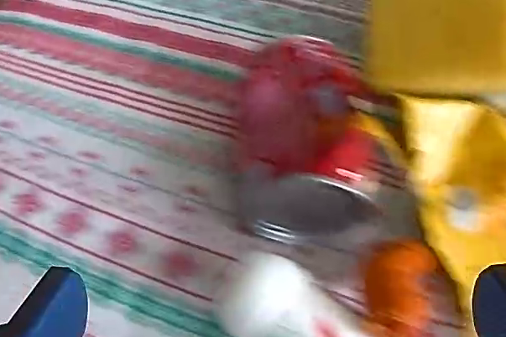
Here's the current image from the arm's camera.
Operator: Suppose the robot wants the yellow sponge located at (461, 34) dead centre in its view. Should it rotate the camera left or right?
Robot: Right.
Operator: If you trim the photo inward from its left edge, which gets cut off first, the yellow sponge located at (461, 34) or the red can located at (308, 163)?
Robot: The red can.
